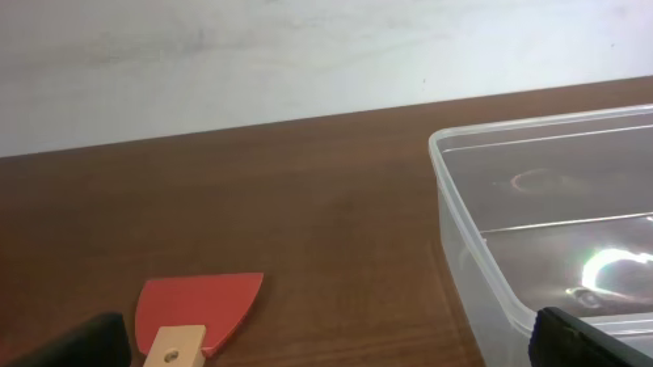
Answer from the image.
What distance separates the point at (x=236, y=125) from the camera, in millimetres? Looks like 623 mm.
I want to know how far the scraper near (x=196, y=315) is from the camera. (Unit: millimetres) 308 mm, roughly.
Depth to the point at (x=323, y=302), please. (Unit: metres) 0.323 m or so.
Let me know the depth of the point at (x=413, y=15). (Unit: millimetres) It's about 553 mm away.
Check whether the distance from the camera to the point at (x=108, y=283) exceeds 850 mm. No.
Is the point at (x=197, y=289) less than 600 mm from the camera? Yes.
